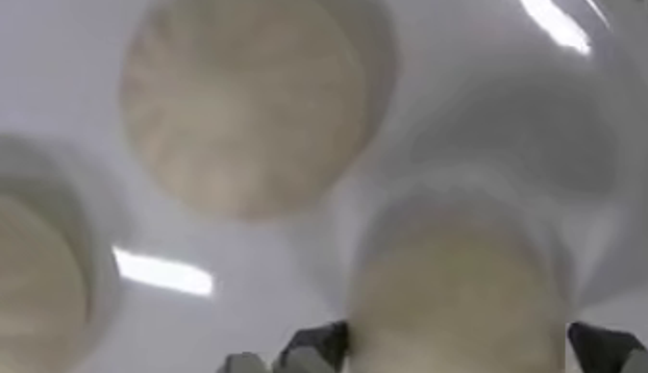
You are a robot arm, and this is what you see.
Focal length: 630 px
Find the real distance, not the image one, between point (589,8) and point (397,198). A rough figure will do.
10 centimeters.
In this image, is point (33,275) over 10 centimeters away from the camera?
Yes.
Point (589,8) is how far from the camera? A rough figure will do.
22 centimeters.
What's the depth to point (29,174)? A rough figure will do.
24 centimeters.
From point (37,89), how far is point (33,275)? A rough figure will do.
6 centimeters.
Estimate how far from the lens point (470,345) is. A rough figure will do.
22 centimeters.
